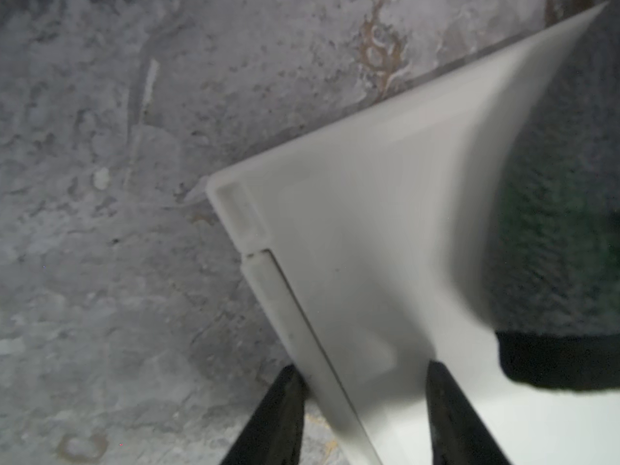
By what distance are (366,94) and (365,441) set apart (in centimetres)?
9.2

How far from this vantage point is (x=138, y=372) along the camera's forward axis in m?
0.103

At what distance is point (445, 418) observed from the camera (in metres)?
0.076

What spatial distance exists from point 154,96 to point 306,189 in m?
0.039

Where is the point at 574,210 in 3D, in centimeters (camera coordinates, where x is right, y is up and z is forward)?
(6.2, 0.5, 6.8)

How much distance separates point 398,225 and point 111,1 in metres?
0.078

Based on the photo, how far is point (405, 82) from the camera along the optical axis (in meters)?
0.072

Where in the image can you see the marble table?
(55, 173)

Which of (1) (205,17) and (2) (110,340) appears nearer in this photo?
(1) (205,17)

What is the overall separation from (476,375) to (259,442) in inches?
2.43

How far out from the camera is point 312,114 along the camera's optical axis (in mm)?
76

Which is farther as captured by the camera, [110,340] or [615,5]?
[110,340]

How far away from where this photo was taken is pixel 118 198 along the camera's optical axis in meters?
0.088

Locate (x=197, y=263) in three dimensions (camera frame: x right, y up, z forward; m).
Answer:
(-0.027, -0.007, 0.091)

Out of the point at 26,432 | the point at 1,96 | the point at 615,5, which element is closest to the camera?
the point at 615,5

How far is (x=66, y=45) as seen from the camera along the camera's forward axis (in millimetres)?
78

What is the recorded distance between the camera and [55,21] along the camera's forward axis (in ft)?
0.250

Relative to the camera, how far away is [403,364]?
9.4 centimetres
